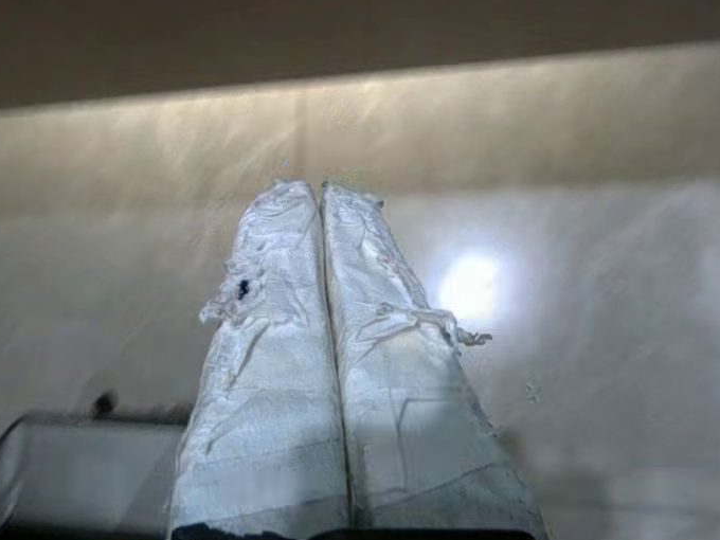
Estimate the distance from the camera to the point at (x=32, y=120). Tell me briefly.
About 0.879 meters.
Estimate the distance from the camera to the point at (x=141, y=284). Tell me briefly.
About 0.816 meters.
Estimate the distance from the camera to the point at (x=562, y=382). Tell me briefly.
About 0.736 meters.
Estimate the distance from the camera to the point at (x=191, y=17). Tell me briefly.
About 0.495 meters.
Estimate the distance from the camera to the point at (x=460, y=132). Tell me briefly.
About 0.771 meters.
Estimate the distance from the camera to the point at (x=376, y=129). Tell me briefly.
About 0.783 meters.
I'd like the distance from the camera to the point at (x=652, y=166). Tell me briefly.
About 0.754 meters from the camera.
